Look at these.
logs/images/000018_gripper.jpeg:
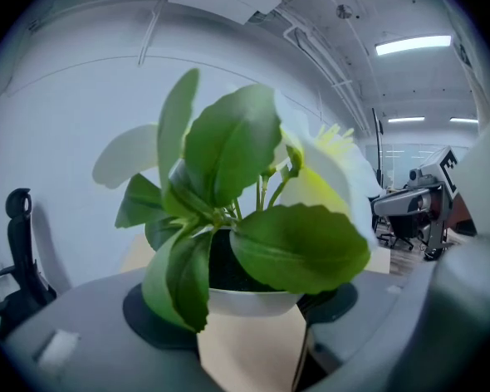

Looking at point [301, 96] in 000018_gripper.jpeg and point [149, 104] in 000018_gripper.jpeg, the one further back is point [301, 96] in 000018_gripper.jpeg.
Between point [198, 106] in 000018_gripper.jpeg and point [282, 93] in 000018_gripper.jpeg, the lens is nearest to point [198, 106] in 000018_gripper.jpeg.
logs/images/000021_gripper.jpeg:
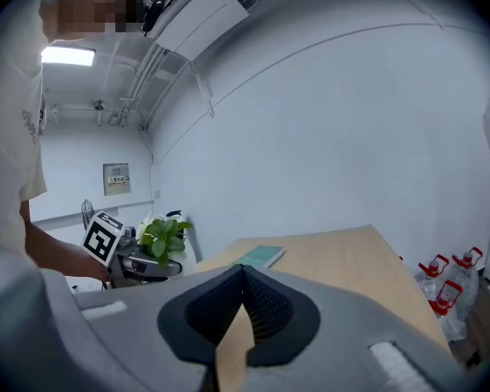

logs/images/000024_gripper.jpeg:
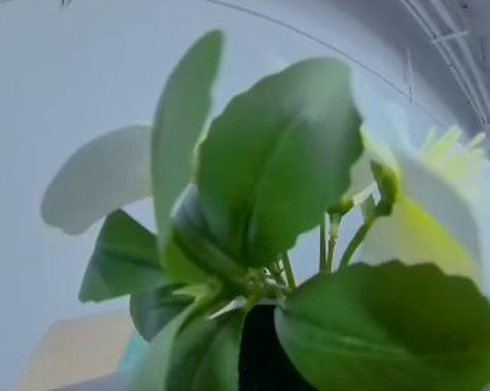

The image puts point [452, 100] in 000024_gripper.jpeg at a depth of 232.2 cm.
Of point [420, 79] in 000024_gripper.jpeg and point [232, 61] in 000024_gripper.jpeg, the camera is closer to point [232, 61] in 000024_gripper.jpeg.
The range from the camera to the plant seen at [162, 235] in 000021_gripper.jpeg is 21.0 cm.
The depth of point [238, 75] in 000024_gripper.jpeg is 98.3 cm.
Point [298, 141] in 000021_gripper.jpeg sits 82.4 cm from the camera.
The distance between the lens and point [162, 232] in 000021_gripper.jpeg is 21.2 cm.
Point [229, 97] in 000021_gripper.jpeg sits 109.3 cm from the camera.
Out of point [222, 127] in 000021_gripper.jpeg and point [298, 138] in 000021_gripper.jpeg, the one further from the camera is point [222, 127] in 000021_gripper.jpeg.
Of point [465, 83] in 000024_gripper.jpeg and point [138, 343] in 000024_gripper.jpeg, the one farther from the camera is point [465, 83] in 000024_gripper.jpeg.
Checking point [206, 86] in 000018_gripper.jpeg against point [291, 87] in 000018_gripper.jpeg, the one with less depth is point [206, 86] in 000018_gripper.jpeg.
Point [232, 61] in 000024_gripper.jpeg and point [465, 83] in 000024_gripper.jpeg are 297.5 cm apart.
